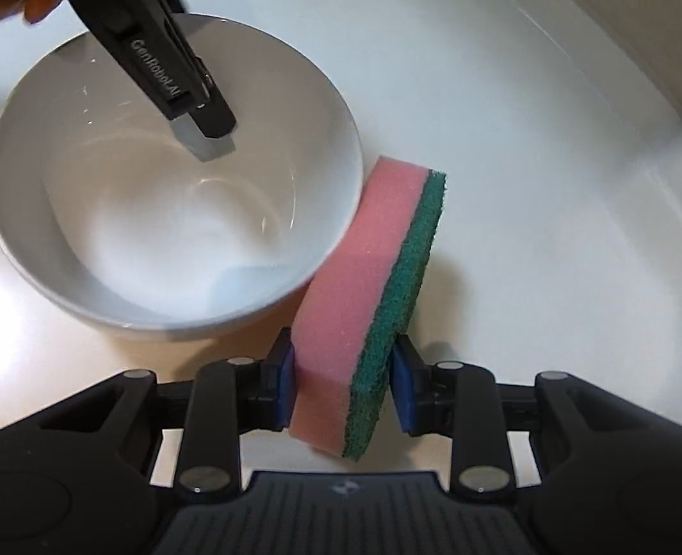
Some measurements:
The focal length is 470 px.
**Question:** Which is nearest the camera out of the spot at [41, 278] and the spot at [679, 213]?
**Answer:** spot at [41, 278]

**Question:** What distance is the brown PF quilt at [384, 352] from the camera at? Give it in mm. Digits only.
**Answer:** No brown PF quilt in view.

**Question:** distance camera the spot at [243, 223]
Give it in mm. Digits only.
**Answer:** 244

**Question:** Measure the straight-line distance from the sponge at [358, 301] to the spot at [519, 38]. Give it in mm. Digits only.
**Answer:** 417

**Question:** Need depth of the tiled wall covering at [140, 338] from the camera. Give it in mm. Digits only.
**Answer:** Tiled wall covering not visible.

